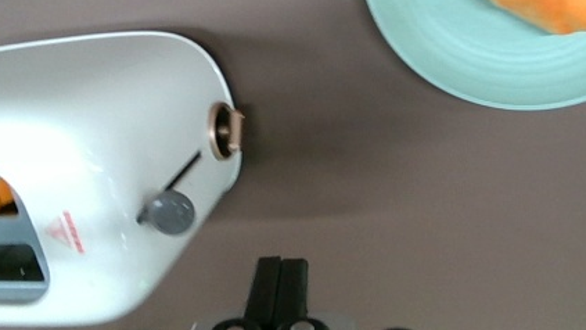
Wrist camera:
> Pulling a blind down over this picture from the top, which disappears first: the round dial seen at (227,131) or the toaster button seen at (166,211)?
the round dial
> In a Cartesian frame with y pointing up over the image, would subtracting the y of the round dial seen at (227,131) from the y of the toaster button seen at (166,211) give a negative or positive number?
negative
